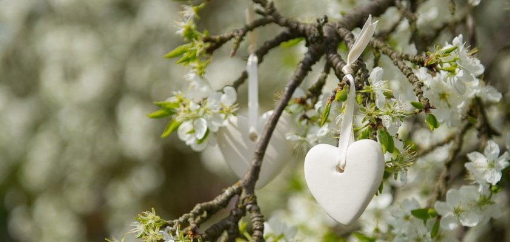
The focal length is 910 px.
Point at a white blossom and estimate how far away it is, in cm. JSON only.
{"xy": [458, 208], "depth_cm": 65.4}
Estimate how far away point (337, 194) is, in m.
0.549
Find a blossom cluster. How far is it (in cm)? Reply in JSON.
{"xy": [454, 80], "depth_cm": 60.3}
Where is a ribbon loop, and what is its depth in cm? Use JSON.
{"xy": [352, 90], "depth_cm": 53.2}
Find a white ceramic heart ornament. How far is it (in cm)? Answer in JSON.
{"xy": [348, 159], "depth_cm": 54.0}
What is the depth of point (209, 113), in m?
0.639
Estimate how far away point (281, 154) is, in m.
0.647
